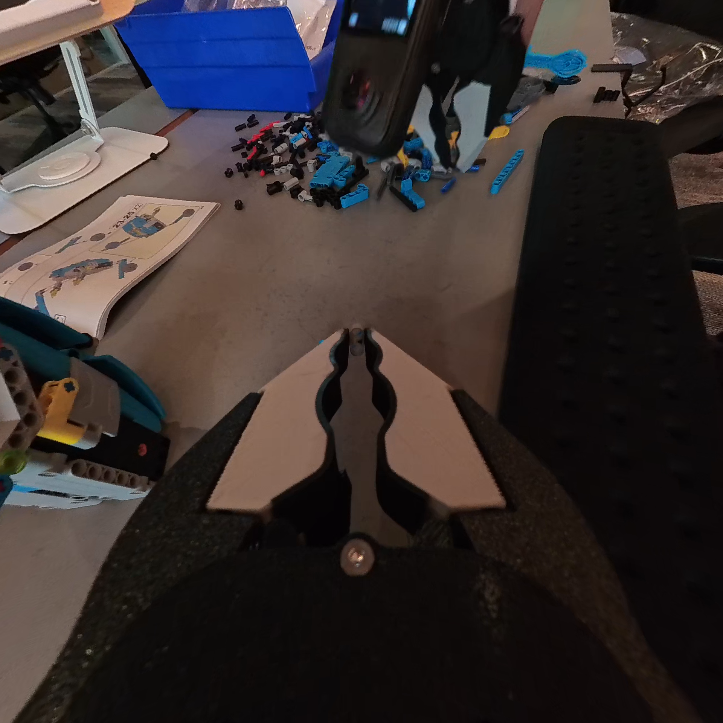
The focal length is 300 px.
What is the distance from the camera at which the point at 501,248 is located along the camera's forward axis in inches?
9.81

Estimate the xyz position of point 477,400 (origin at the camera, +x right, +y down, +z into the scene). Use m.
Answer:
(0.070, 0.023, 0.184)

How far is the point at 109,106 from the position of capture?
233.7 centimetres

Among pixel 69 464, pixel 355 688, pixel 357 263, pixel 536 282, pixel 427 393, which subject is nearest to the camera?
pixel 355 688

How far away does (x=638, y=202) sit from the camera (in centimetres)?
23.0

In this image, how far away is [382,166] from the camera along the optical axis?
325mm

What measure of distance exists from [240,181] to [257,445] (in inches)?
14.67

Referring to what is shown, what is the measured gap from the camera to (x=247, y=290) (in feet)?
0.830

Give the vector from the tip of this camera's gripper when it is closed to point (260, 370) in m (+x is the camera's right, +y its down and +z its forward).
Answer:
(-0.070, 0.021, 0.058)

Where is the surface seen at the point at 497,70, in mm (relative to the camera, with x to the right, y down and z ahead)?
(80, -170, 177)

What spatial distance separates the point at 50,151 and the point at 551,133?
2.177ft

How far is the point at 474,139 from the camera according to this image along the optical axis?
232 millimetres

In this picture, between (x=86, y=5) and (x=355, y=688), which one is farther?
(x=86, y=5)

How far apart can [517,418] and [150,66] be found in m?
0.664

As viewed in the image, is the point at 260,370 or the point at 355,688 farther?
the point at 260,370

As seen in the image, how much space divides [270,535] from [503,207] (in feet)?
1.036

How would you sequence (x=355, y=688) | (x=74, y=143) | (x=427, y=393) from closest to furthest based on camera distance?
(x=355, y=688)
(x=427, y=393)
(x=74, y=143)

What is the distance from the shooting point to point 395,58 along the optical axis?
135 millimetres

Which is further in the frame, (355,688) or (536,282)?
(536,282)

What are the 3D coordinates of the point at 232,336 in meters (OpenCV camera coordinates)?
(-0.098, -0.019, 0.229)

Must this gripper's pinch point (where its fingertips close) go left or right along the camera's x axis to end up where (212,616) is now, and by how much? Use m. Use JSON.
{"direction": "left", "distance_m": 0.022}

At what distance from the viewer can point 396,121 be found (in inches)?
5.71

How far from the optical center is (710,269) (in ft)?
0.762

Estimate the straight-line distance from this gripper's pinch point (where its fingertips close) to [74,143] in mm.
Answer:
586

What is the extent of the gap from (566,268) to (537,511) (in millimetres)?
197

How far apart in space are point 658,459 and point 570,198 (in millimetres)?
205

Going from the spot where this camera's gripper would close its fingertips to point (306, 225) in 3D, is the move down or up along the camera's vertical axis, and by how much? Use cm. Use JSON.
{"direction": "up", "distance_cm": 11.7}
